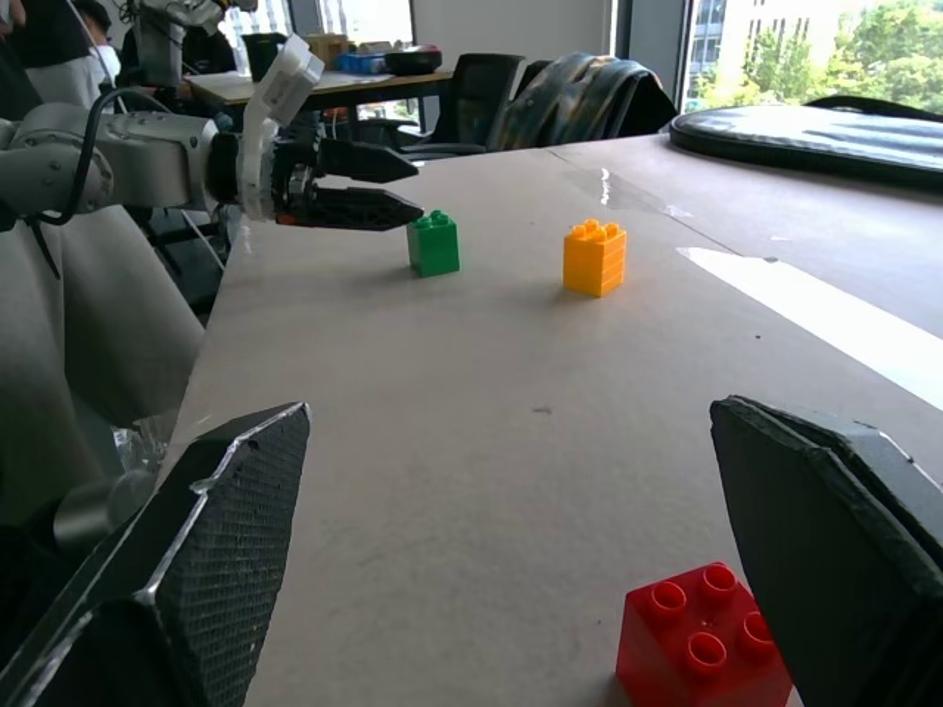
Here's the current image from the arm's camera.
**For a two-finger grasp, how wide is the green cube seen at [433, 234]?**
36 millimeters

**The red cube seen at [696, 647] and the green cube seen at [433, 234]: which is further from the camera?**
The green cube

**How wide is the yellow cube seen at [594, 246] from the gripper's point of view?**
39 millimeters

